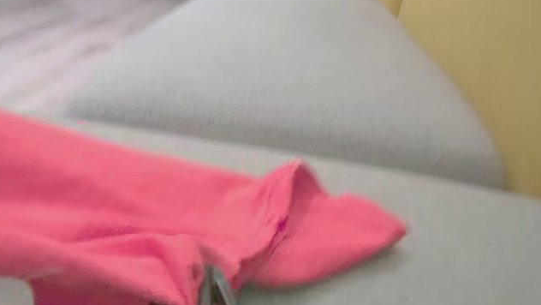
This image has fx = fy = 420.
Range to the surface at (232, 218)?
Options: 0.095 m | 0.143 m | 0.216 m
0.216 m
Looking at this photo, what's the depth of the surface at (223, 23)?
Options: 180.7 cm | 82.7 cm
82.7 cm
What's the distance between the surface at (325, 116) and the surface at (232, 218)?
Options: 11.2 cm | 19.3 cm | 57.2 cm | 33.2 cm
33.2 cm
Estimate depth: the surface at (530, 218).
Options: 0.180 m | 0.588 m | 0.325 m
0.325 m
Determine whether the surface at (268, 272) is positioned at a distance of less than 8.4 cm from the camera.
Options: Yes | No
No
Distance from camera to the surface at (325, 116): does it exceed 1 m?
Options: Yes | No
No
